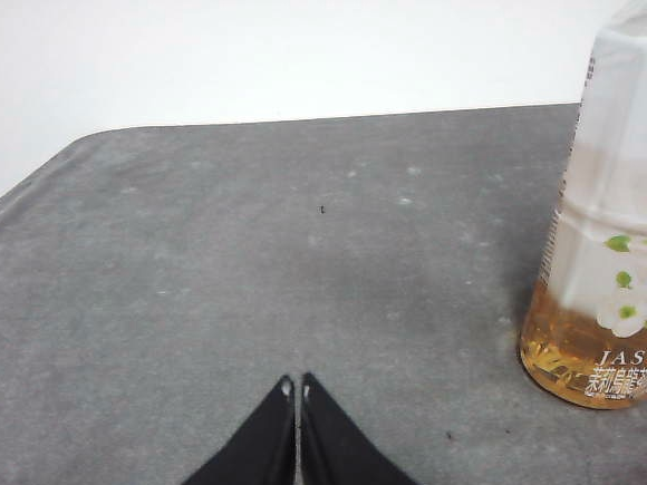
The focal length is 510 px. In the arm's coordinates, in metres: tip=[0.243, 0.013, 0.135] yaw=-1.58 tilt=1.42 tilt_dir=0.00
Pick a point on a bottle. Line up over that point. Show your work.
Bottle: pixel (583, 335)
Going straight down, the gripper lands: below the picture
Gap right in the picture ≈ 0.126 m
Gap up in the picture ≈ 0.099 m
Picture right, in the arm's axes = (cos(yaw), sin(yaw)) = (cos(-1.58), sin(-1.58)) = (-0.009, -1.000)
Picture up, in the arm's axes = (-sin(yaw), cos(yaw)) = (1.000, -0.009)
Move = gap right · picture right + gap up · picture up = 0.126 · (-0.009, -1.000) + 0.099 · (1.000, -0.009) = (0.098, -0.127) m
Goal = tip + move = (0.243, 0.013) + (0.098, -0.127) = (0.341, -0.114) m
Length of the move = √(0.098² + (-0.127)²) = 0.160 m
Lined up before the move (within 0.02 m)? 0.160 ≥ 0.02, so no
